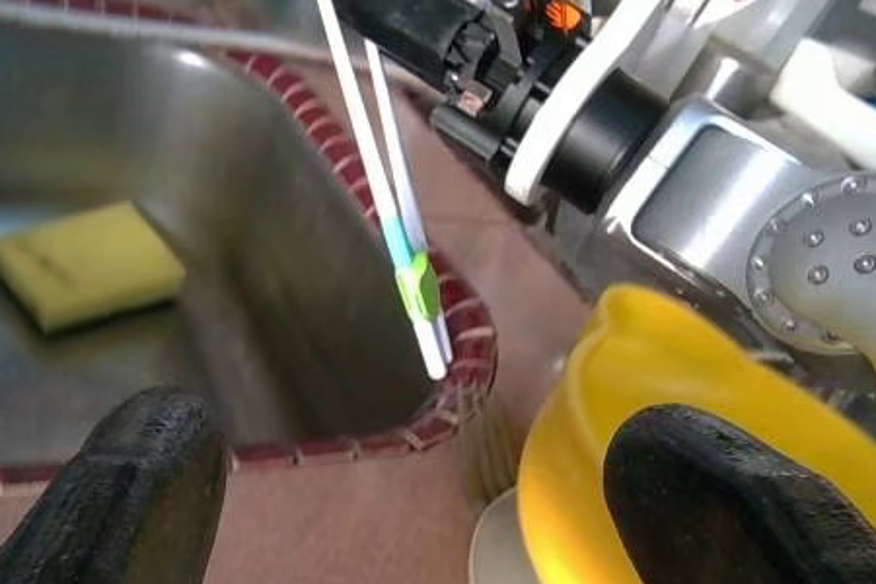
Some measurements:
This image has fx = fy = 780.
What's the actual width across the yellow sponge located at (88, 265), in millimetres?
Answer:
93 mm
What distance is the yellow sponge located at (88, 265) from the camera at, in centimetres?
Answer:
45.3 cm
